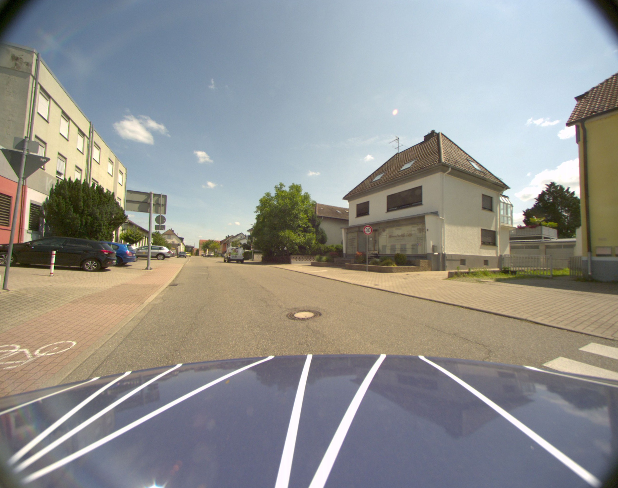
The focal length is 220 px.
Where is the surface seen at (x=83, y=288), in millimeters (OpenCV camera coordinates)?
(-7699, 1419, 7354)

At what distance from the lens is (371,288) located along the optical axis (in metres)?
8.74

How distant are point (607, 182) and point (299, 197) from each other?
814 inches

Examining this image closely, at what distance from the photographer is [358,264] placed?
15846 millimetres

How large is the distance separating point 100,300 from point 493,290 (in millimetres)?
12338

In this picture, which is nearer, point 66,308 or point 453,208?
point 66,308

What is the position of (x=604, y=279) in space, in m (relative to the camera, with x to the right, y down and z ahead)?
(12.26, 1.37, 9.06)

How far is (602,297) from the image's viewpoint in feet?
21.4

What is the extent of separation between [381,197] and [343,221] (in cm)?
1190

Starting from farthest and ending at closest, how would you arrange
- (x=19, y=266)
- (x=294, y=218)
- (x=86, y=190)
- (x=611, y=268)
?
(x=294, y=218), (x=86, y=190), (x=19, y=266), (x=611, y=268)

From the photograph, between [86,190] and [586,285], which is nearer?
[586,285]

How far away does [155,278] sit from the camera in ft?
36.1

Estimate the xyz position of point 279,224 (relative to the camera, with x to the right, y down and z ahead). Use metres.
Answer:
(-3.89, -2.81, 27.65)

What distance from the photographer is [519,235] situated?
28842 millimetres

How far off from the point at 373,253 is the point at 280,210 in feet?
36.8

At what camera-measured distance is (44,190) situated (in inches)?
516

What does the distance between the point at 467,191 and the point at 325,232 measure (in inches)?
623

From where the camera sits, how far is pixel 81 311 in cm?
518

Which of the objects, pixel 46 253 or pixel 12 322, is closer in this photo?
pixel 12 322

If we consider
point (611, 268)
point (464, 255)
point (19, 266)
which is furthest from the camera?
point (464, 255)

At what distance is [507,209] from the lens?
66.0 ft

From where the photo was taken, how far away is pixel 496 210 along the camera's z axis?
1901 centimetres

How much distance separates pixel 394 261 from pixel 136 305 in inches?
541
